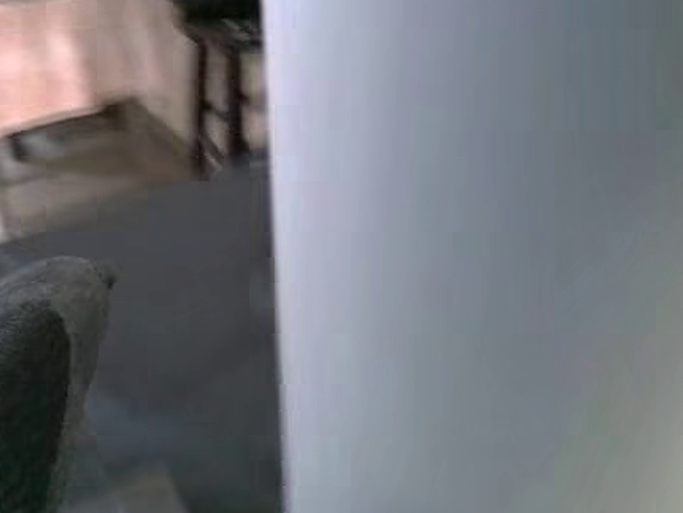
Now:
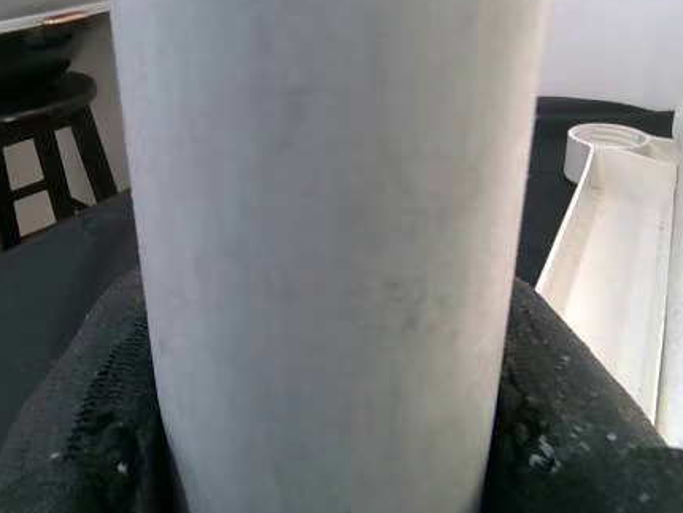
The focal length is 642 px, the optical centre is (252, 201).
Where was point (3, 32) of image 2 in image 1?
out of view
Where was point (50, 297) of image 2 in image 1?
[251, 227]
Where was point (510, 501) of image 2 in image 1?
out of view
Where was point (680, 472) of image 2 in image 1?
out of view
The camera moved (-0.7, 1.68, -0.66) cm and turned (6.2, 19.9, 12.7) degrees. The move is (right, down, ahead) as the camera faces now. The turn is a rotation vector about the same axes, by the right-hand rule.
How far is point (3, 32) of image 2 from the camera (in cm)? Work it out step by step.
Match in image 1: out of view, so can't triangulate
Estimated depth ~ 82.1 cm
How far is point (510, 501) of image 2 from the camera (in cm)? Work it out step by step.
Match in image 1: out of view, so can't triangulate
Estimated depth ~ 6.1 cm
